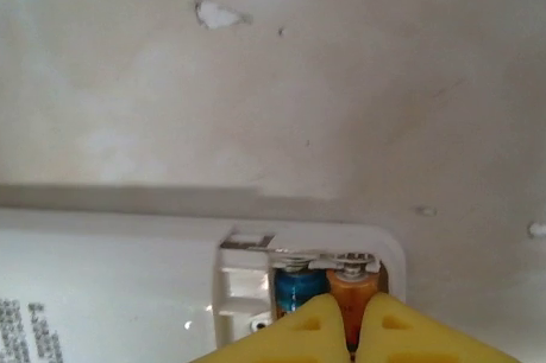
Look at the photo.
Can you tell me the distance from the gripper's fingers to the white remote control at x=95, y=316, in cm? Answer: About 5.1 centimeters.
